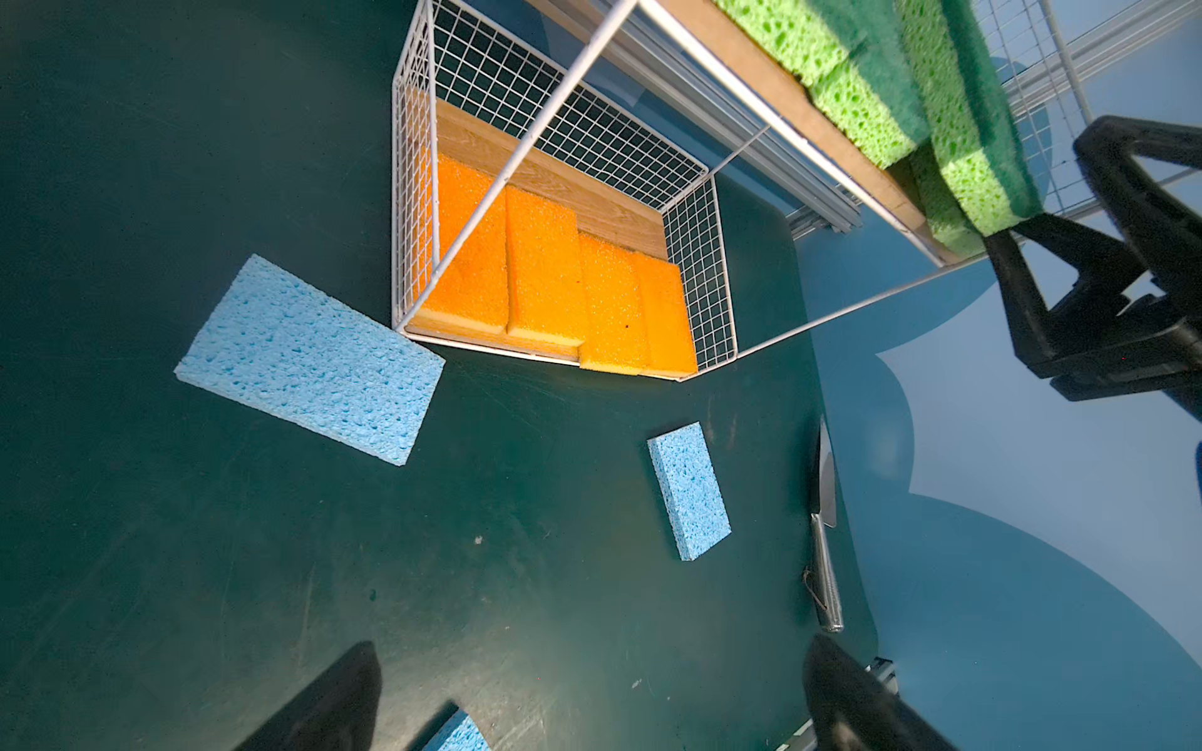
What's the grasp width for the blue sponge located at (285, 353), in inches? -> 2.8
